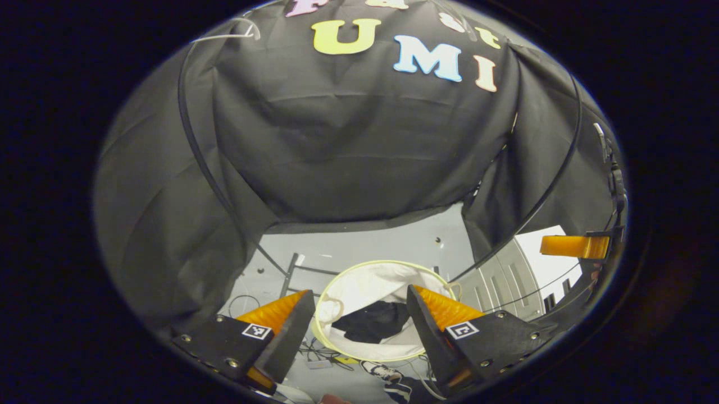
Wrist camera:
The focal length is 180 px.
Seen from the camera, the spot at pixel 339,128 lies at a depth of 74.7 centimetres.
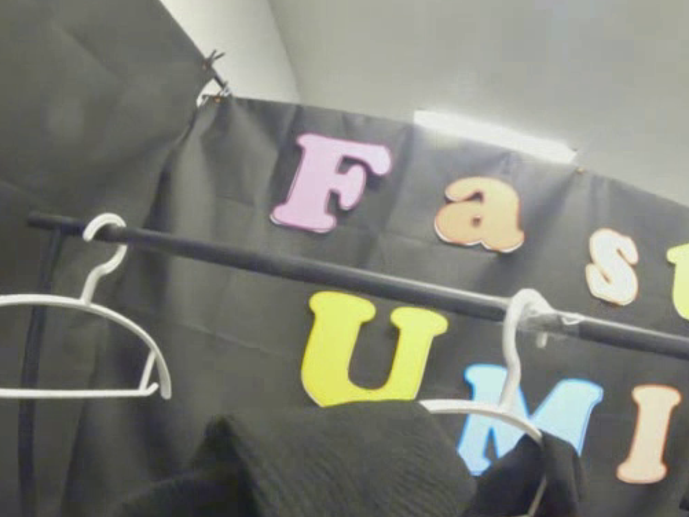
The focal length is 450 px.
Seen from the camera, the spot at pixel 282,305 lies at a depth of 105.5 centimetres.
